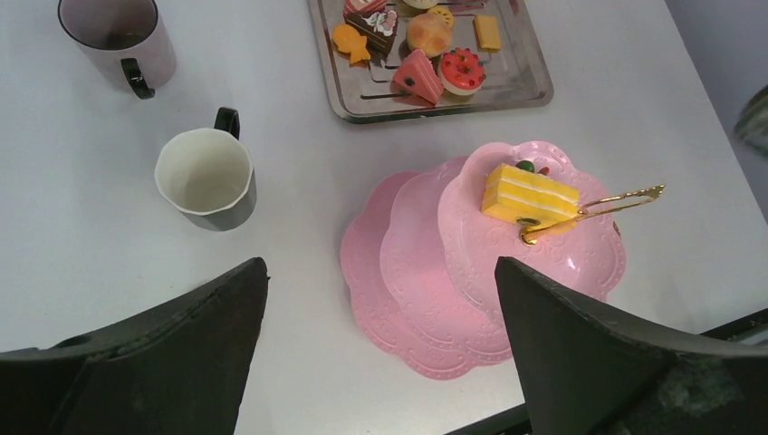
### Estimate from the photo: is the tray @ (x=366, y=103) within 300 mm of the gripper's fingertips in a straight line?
no

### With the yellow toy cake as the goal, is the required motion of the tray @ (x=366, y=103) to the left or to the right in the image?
right

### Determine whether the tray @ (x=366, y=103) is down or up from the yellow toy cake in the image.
up

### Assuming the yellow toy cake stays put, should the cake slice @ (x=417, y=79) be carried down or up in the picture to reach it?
down

